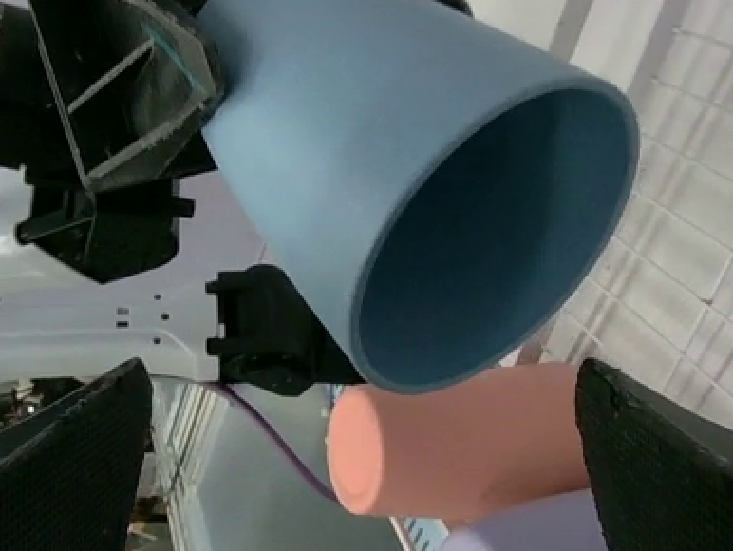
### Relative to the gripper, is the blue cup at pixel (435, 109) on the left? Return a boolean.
false

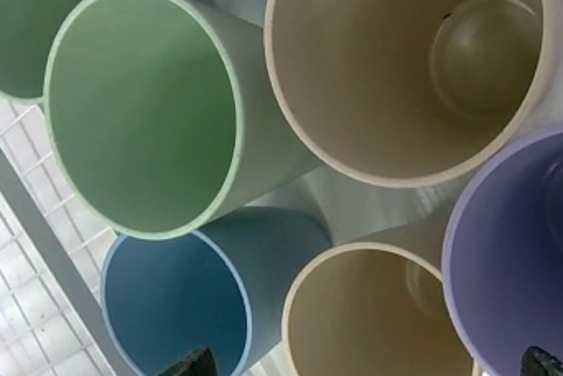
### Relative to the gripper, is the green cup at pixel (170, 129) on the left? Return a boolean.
true

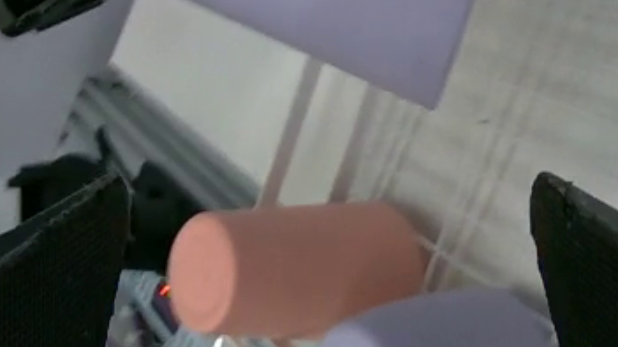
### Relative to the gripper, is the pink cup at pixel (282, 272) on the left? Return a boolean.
true

